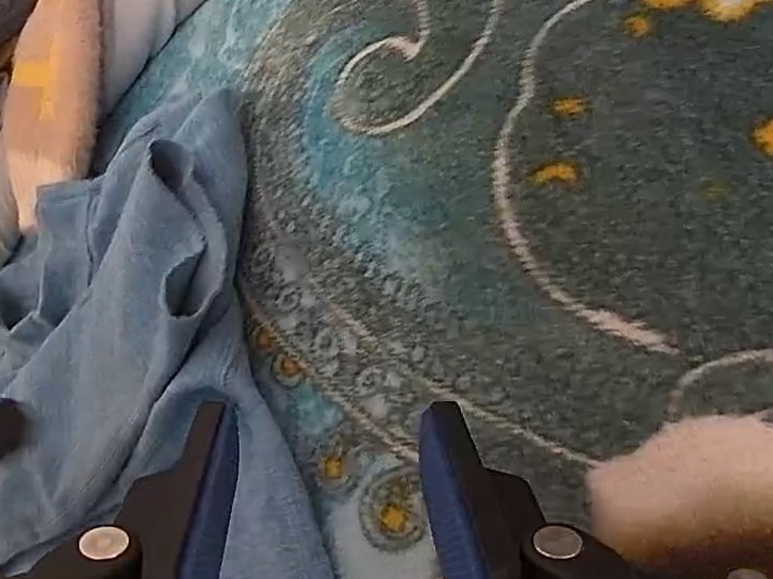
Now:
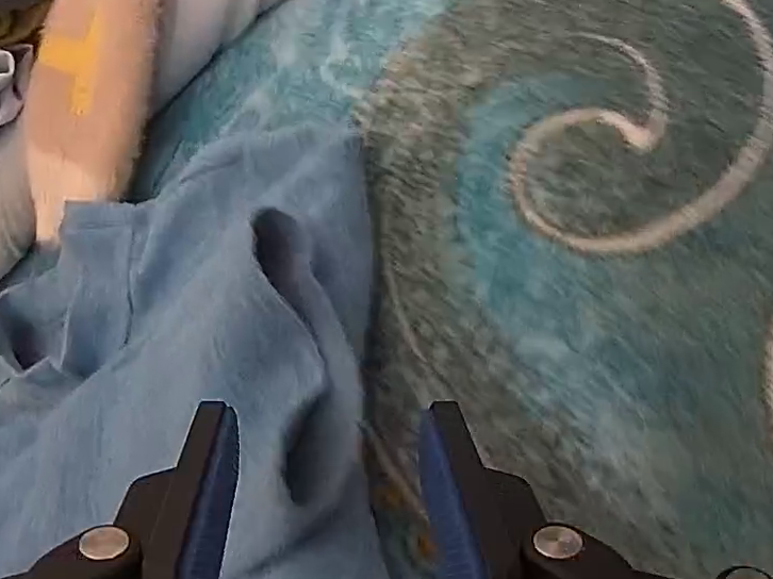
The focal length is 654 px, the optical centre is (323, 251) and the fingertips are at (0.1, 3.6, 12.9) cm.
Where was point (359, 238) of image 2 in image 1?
[234, 161]
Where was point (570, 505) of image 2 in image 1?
[377, 311]
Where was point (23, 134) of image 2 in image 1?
[4, 146]
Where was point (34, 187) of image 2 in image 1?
[15, 187]
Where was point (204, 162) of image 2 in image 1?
[136, 133]
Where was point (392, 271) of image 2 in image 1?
[261, 183]
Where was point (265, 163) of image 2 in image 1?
[174, 122]
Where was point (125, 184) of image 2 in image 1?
[84, 169]
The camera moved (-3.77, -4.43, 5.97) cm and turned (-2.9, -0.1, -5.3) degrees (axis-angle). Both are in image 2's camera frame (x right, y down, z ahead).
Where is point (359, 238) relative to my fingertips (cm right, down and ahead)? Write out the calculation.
Same point in image 1: (234, 161)
Lens distortion: small
Corrected for the turn = (234, 161) rotated by (2.9, 0.1, 5.3) degrees = (245, 119)
Shift in y = 119 - 238 = -119 px
Pixels from centre = 119 - 251 = -132 px
Depth = (focal length × move down - pixels from centre × move ahead) / shift = (654 × (-4.43) - (-132) × 5.97) / (-119) = (-2897.22 - (-788.04)) / (-119) = -2109.18 / (-119) = 17.7 cm
Right of the camera = (x - centre x) × depth / focal length = (359 - 323) × 17.7 / 654 = 1.0 cm
Down from the camera = (y - centre y) × depth / focal length = (238 - 251) × 17.7 / 654 = -0.4 cm
Offset = (right, down, depth) - fingertips = (1.0, -0.4, 17.7) - (0.1, 3.6, 12.9) = (0.9, -4.0, 4.8) cm
Would closing now pinch that exact spot? no
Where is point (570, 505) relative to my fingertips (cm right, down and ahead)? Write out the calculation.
Same point in image 1: (377, 311)
Lens distortion: too large to triangulate
Depth by eye ≈ 12.0 cm
Right of the camera ≈ 5.1 cm
Down from the camera ≈ 5.2 cm
Offset = (right, down, depth) - fingertips = (5.1, 5.2, 12.0) - (0.1, 3.6, 12.9) = (5.0, 1.6, -0.9) cm
Would closing now pinch that exact spot? maybe
